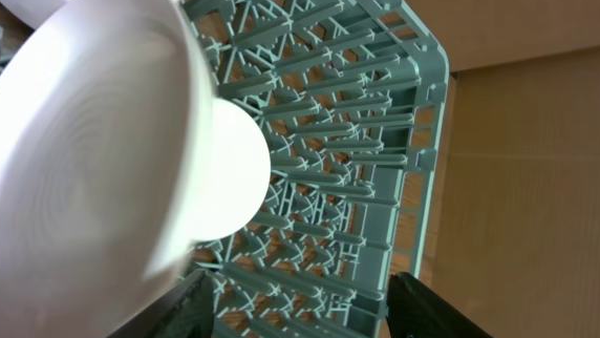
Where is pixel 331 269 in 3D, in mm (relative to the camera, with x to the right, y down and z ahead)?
(40, 126, 430)

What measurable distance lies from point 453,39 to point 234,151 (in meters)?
0.496

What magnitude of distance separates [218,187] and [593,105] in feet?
1.998

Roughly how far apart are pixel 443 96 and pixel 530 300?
359 mm

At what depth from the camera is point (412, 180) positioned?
440mm

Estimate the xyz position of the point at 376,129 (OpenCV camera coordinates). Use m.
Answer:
(0.110, -0.057, 0.491)

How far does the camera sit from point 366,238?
1.484ft

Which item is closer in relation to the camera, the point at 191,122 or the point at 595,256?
the point at 191,122

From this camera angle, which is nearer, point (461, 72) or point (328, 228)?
point (328, 228)

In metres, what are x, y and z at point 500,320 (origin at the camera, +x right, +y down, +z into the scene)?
(0.328, 0.247, 0.553)

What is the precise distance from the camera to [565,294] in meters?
0.503

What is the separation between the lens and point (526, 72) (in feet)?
1.991

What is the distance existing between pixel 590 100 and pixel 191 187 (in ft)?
2.167

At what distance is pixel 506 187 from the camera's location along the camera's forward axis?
1.940 feet

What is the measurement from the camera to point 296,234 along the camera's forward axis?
0.388 metres

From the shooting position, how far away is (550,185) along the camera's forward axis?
0.546 m

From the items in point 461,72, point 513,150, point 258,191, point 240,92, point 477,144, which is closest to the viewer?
point 258,191

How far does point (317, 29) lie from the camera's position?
41.5 cm

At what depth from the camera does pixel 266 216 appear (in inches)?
11.54

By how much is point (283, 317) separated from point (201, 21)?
315mm

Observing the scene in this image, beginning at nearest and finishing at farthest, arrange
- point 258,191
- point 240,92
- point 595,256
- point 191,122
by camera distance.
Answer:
point 191,122, point 258,191, point 240,92, point 595,256

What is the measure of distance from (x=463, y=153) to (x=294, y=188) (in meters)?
0.428

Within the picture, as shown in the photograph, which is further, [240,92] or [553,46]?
[553,46]
